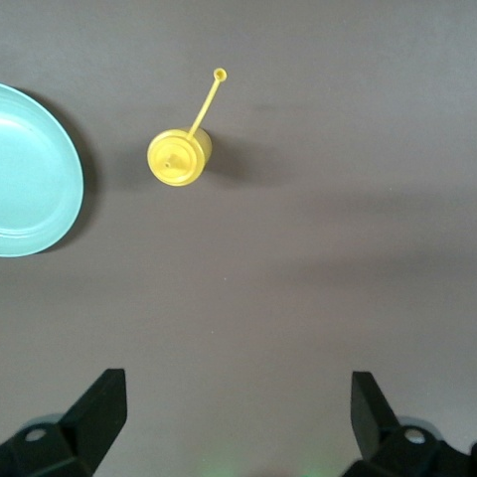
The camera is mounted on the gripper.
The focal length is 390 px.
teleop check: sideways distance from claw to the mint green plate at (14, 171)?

About 28.5 centimeters left, I think.

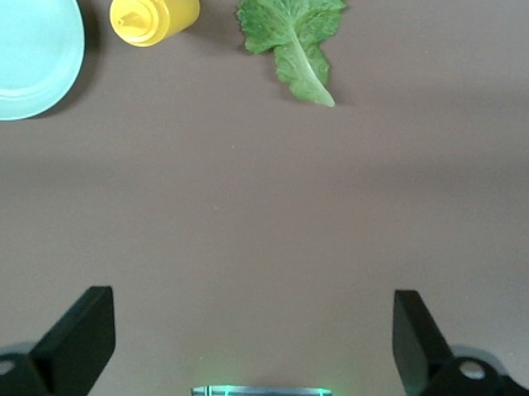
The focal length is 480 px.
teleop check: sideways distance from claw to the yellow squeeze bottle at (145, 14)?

About 9.8 centimeters left, I think.

